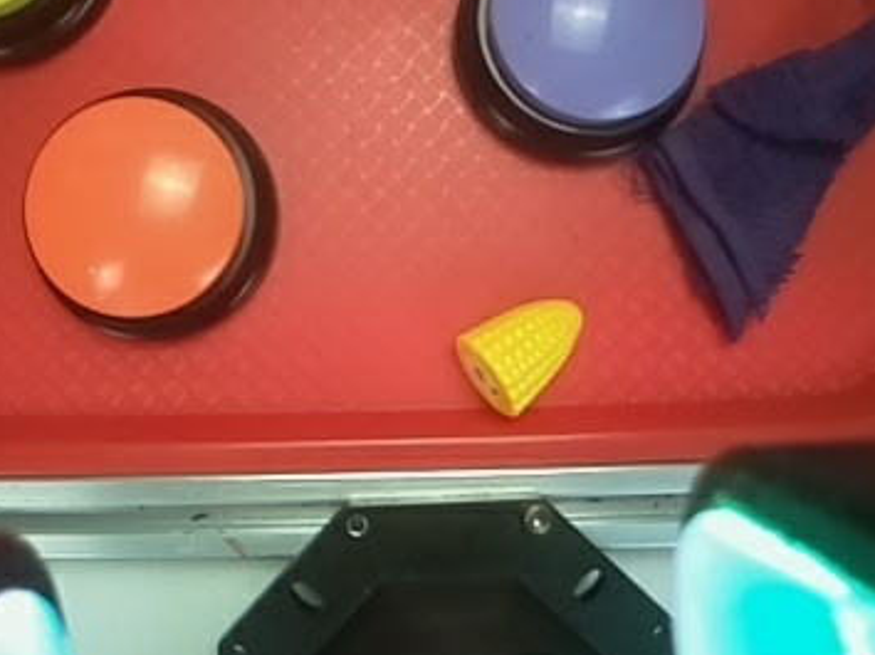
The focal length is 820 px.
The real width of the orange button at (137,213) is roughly 7 cm.
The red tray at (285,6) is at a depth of 29 cm.
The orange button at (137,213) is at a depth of 25 cm.
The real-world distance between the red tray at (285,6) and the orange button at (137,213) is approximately 9 cm.
